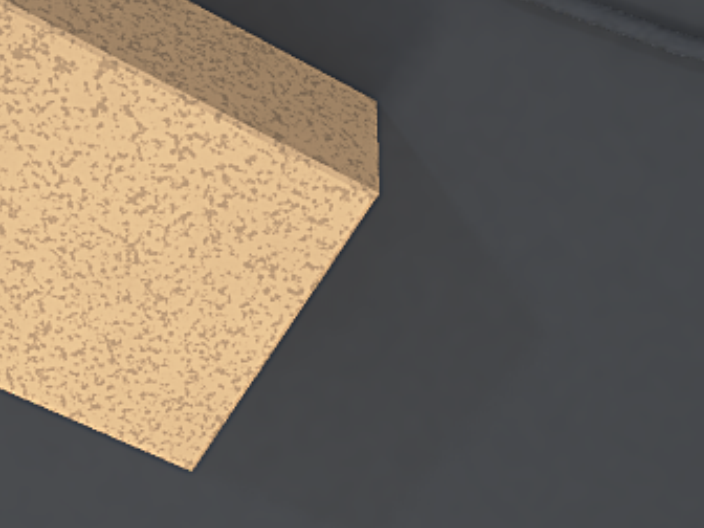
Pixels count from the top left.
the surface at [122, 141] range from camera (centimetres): 18.6
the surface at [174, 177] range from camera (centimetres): 19.0
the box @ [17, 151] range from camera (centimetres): 18.7
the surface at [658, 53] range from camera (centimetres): 21.9
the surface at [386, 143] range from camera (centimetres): 22.9
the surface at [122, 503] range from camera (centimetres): 28.0
